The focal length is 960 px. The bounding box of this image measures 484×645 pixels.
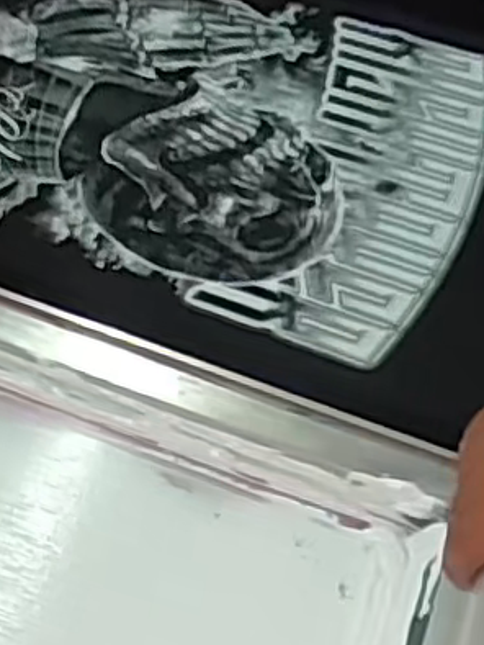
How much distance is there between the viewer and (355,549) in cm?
56.4

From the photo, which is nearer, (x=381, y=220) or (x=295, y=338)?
(x=295, y=338)

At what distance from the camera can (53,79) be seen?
0.799m

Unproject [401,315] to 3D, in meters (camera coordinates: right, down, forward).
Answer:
(0.108, -0.004, 0.676)

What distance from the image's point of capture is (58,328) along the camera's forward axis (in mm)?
609

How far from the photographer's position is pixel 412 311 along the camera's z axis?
67.3 centimetres

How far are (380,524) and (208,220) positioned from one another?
26.4cm

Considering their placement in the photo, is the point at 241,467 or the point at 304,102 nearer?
the point at 241,467

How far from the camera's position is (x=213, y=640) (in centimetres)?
52.3

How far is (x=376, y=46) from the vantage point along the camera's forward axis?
0.867 metres

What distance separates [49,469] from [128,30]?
43.6 centimetres

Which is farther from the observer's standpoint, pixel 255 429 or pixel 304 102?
pixel 304 102

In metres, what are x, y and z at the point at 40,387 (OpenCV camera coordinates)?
(-0.128, 0.041, 0.603)

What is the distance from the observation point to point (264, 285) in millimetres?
683

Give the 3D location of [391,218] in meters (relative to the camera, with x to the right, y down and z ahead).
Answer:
(0.109, -0.075, 0.738)

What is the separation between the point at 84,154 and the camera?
2.444 feet

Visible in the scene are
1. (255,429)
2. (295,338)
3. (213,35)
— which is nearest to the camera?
(255,429)

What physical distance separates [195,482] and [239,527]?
0.129 feet

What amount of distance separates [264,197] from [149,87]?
151mm

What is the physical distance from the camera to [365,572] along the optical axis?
55.3cm

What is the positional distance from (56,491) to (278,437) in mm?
138

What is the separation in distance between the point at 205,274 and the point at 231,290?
0.072 feet

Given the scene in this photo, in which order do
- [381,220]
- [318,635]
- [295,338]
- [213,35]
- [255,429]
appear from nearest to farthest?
[318,635] → [255,429] → [295,338] → [381,220] → [213,35]
